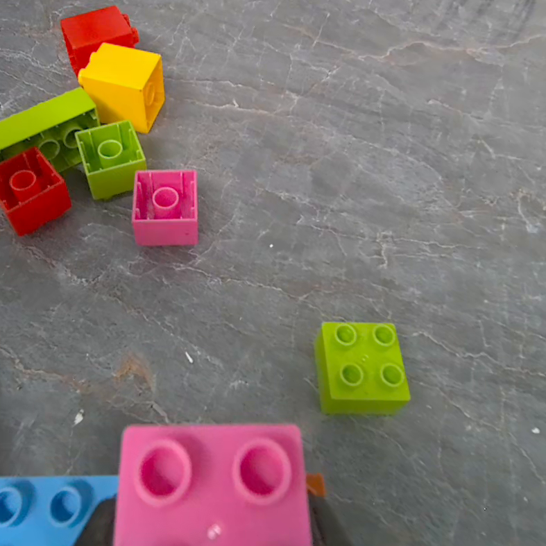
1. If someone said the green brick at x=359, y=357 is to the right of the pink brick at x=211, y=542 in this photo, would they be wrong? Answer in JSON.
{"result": "no"}
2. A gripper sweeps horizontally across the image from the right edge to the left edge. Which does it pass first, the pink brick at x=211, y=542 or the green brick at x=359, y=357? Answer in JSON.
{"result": "the green brick"}
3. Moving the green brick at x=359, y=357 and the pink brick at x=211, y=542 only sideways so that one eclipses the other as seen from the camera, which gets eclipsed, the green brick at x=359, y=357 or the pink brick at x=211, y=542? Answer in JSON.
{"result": "the green brick"}
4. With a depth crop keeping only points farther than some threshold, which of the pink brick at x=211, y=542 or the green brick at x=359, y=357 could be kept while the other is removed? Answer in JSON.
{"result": "the green brick"}
